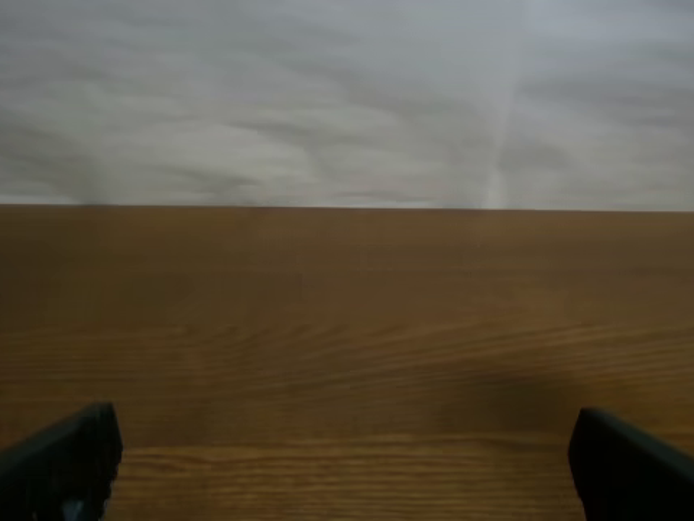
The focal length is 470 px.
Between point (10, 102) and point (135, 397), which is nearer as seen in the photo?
point (135, 397)

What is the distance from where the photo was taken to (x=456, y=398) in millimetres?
346

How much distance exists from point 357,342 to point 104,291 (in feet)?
0.812

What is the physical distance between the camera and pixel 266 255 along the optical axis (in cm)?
51.7

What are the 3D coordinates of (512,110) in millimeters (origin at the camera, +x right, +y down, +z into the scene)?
(211, -191, 598)

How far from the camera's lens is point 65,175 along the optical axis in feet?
1.935

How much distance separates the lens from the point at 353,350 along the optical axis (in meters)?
0.387

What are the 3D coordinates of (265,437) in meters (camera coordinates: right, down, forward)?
(-0.054, 0.117, 0.307)

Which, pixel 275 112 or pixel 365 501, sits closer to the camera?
pixel 365 501

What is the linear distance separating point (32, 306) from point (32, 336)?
47 mm

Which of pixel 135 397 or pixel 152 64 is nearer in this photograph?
pixel 135 397

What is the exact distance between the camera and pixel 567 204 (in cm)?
67.4

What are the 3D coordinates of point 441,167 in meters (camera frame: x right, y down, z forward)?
(0.127, -0.125, 0.630)

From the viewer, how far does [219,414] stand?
12.69 inches

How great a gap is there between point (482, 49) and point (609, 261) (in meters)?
0.291

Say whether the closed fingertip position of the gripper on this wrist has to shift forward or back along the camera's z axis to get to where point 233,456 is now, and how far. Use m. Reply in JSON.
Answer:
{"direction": "forward", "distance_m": 0.197}

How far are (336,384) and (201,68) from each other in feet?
1.322

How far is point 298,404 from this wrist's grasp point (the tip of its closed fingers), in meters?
0.249

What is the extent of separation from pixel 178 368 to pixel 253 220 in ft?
0.888

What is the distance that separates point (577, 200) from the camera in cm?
67.1

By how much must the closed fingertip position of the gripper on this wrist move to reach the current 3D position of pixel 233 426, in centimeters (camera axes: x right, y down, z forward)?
(-7.6, 7.6, 21.8)

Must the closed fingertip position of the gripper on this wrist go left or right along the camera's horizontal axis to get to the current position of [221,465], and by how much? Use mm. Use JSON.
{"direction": "left", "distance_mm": 77}

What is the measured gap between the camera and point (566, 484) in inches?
11.24

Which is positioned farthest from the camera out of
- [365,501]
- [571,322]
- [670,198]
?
[670,198]

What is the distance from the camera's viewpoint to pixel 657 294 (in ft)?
1.607

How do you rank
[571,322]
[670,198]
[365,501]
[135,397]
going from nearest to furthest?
[365,501] < [135,397] < [571,322] < [670,198]

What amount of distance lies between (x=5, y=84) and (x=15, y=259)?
0.700 ft
